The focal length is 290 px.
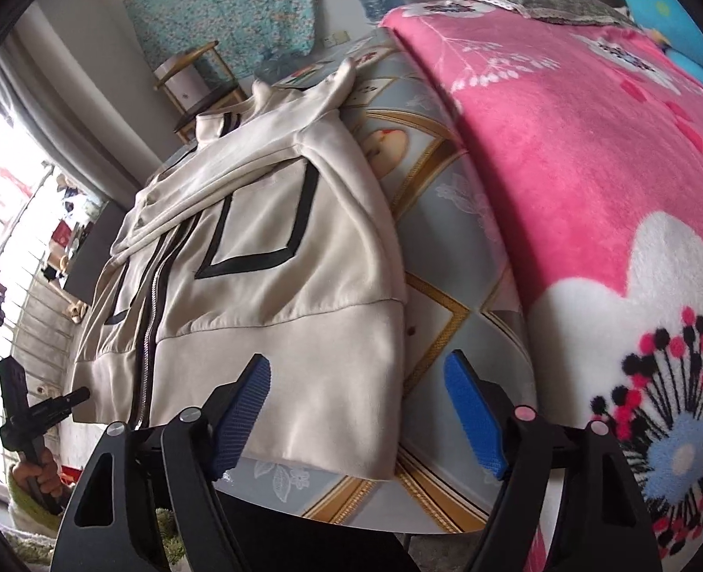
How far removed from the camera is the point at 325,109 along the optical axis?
0.279 m

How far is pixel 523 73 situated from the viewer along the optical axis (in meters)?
0.194

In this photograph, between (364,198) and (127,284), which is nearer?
(364,198)

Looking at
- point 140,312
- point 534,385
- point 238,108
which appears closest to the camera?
point 534,385

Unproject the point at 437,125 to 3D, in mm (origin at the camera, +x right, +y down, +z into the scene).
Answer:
(75, -140, 214)

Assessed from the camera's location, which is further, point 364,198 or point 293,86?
point 293,86

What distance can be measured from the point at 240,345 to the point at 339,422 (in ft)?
0.303

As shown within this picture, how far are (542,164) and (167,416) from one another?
339 mm

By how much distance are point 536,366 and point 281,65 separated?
1.888 metres

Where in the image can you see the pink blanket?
[591, 163]

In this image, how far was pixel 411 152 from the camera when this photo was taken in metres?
0.204

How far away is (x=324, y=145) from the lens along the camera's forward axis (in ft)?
0.739

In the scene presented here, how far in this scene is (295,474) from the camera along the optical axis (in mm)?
138

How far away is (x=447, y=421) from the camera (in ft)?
0.381

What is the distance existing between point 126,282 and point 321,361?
1.197 ft

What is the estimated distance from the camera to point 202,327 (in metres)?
0.204

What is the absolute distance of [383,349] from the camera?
13.7cm

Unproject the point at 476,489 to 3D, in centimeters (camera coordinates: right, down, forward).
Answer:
(5.5, 9.1, 9.5)
